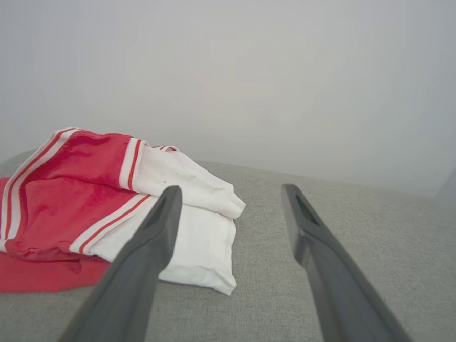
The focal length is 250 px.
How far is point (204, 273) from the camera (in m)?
0.214
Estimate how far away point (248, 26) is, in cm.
48.7
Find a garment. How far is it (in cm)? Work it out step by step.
Pixel: (78, 208)
Opposite edges: (77, 128), (77, 286)
Apparent size = 286 - 128 = 158 px
True size: about 15.3 cm
Depth = focal length * true size / apparent size = 250 * 15.3 / 158 = 24.2 cm
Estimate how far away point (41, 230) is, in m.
0.218
